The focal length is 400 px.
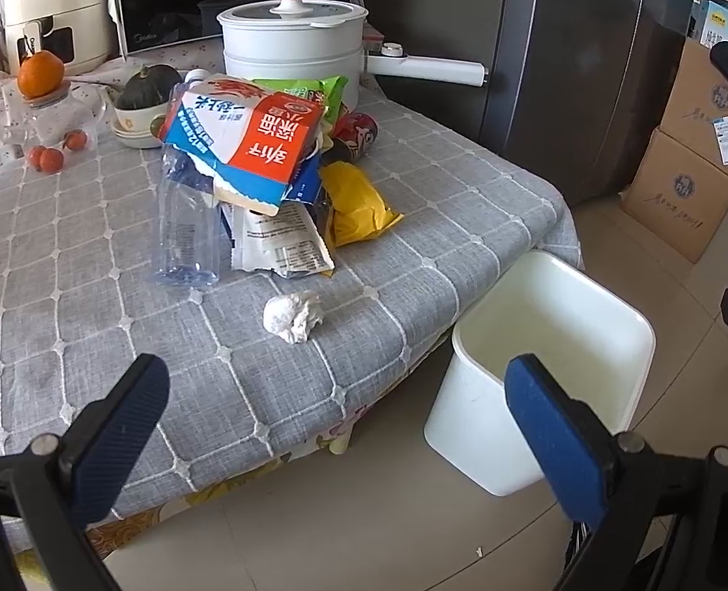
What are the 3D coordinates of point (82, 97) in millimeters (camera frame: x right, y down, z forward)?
(-463, -314, 479)

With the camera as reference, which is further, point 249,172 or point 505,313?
point 505,313

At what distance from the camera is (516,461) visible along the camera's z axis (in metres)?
0.430

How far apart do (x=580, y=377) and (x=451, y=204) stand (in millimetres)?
332

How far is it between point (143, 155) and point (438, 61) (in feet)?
1.608

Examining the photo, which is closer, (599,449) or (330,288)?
(599,449)

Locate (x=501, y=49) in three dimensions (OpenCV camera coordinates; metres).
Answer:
(0.254, -0.425, 0.584)

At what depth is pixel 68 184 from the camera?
1.469 ft

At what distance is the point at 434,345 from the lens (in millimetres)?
408

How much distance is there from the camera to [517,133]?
0.665 m

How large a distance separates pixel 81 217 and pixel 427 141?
0.502 meters

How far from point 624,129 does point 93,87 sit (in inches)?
49.68

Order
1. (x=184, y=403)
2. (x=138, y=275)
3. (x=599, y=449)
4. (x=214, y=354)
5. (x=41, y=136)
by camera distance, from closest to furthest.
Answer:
(x=599, y=449)
(x=184, y=403)
(x=214, y=354)
(x=138, y=275)
(x=41, y=136)

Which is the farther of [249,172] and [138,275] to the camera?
[138,275]

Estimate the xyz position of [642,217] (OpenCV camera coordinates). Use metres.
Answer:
(0.885, -0.213, 1.026)

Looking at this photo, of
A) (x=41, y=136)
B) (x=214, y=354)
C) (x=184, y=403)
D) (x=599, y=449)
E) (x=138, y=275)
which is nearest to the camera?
(x=599, y=449)

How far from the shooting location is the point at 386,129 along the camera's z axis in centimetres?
58.8

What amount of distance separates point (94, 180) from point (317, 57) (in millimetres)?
365

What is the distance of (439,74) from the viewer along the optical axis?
564 mm

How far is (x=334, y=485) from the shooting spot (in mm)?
535

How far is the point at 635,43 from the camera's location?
654 millimetres

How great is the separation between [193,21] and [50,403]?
0.656 meters

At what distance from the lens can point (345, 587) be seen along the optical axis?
1.431 feet
